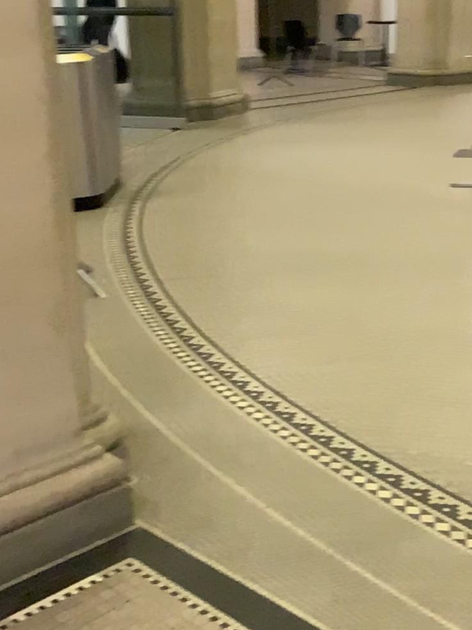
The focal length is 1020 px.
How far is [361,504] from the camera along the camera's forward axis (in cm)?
309

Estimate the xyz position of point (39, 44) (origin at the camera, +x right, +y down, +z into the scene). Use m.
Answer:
(-0.48, -0.67, 2.59)

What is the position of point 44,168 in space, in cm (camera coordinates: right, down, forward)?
(-49, -37, 269)

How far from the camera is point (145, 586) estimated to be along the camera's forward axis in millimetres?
2718

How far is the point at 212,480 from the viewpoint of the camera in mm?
3280

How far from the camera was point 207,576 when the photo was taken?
2741 mm

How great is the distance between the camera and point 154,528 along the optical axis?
3.00 meters

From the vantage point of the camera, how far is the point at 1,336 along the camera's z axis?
270 cm

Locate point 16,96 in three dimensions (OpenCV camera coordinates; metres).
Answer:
(-0.54, -0.54, 2.58)

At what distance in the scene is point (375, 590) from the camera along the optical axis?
8.68 feet

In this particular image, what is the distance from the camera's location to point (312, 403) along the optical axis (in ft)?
12.6

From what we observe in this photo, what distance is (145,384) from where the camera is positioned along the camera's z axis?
13.4 feet
